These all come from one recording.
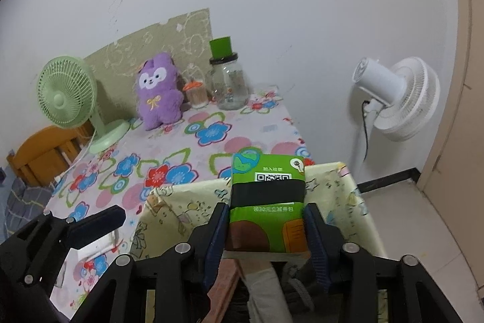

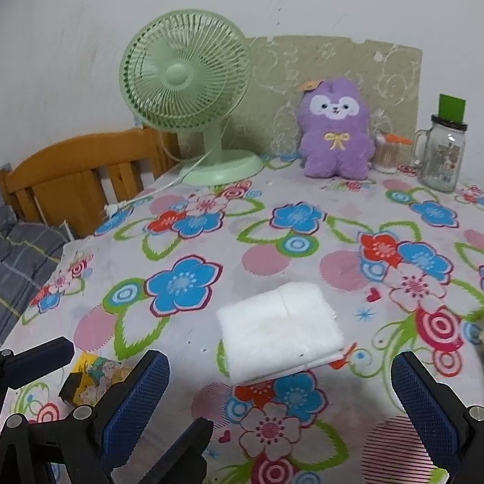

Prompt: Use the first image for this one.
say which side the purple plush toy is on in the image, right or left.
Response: left

